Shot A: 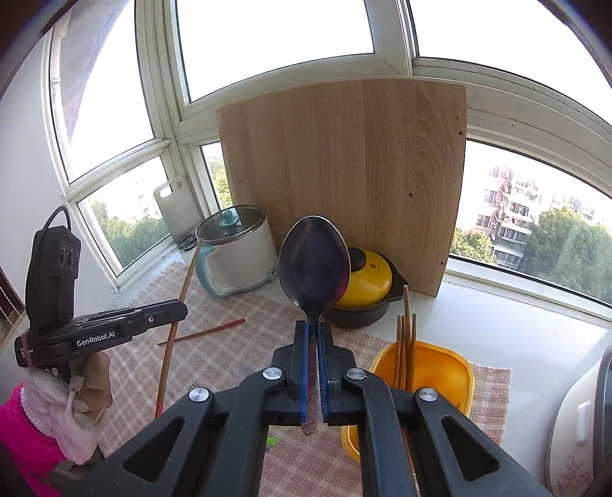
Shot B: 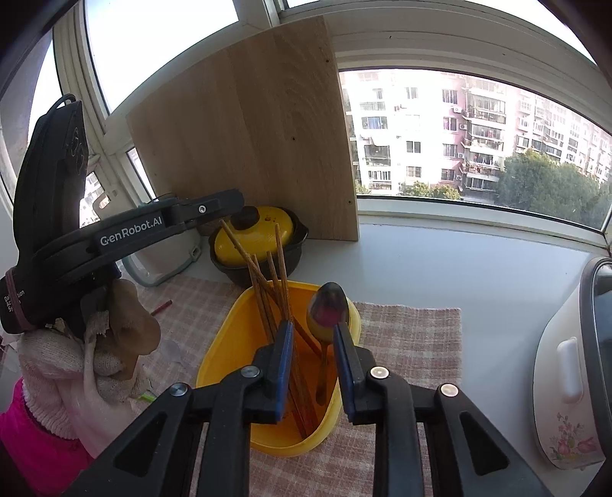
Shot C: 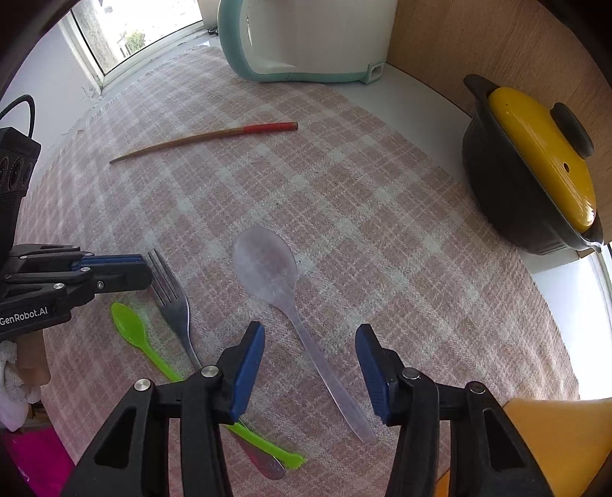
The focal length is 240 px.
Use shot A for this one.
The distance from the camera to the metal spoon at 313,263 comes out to 12.5 cm.
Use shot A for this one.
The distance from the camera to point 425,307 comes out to 43.0 cm.
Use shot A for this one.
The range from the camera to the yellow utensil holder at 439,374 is 23.2 cm.
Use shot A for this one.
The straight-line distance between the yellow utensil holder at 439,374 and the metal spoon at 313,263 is 23.1 cm.
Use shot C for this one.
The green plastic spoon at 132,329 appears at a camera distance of 13.1 cm.
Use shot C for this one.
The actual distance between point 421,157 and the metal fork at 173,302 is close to 22.9 cm.
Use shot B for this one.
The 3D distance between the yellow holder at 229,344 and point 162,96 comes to 51.6 cm.
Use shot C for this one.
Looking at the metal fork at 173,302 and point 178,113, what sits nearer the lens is the metal fork at 173,302.
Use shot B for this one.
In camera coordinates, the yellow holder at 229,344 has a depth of 20.1 cm.
